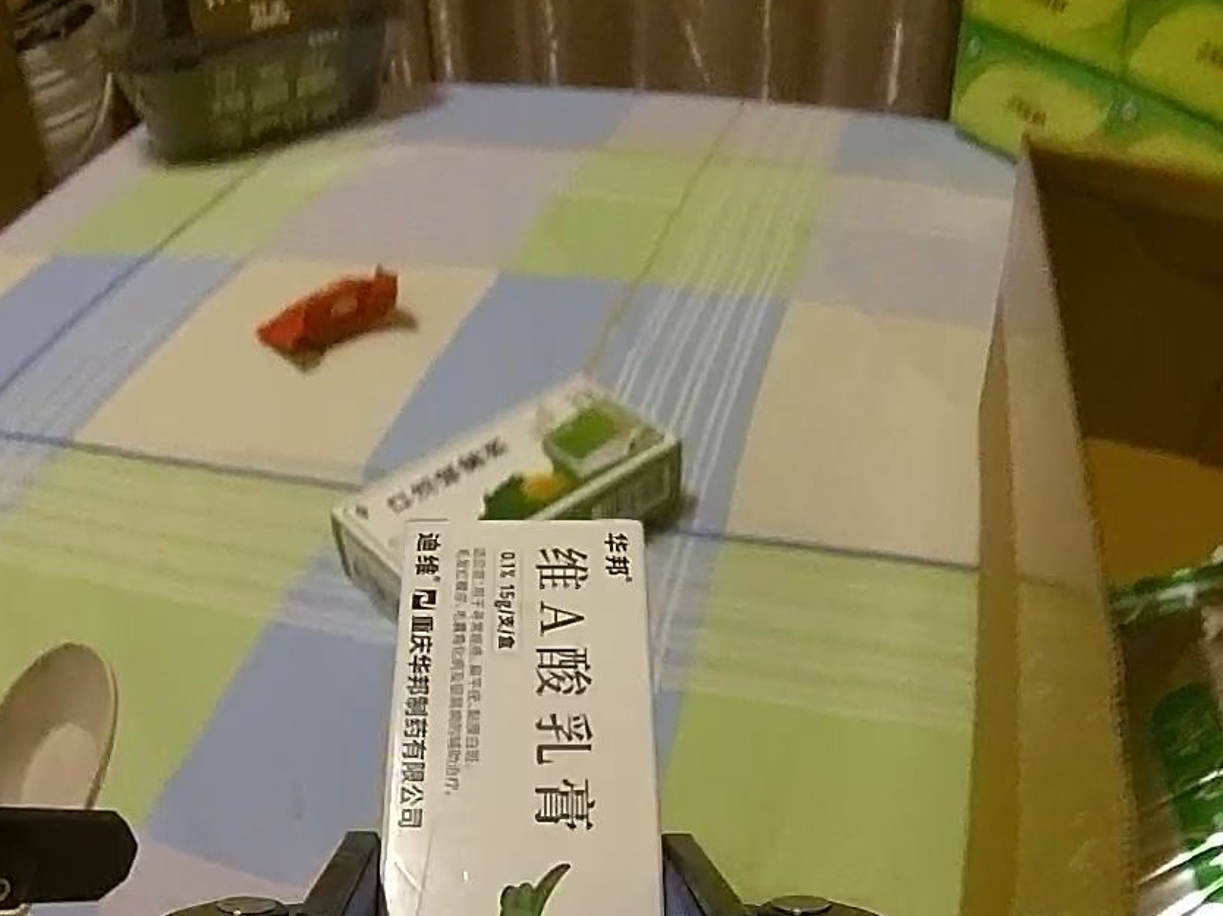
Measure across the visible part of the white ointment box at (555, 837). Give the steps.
True size ≈ 3.4 cm
Opposite edges: (382, 843), (660, 834)
Size in the image = √((660 − 382)² + (843 − 834)²) = 278 px
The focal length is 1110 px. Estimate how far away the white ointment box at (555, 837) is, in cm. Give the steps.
Distance from the camera = focal length × true size / size in the image = 1110 × 3.4 / 278 = 13.6 cm
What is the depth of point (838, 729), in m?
0.324
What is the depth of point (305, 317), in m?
0.484
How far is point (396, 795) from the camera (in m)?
0.136
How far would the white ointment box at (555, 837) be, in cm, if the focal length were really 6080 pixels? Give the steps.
Distance from the camera = focal length × true size / size in the image = 6080 × 3.4 / 278 = 74.4 cm
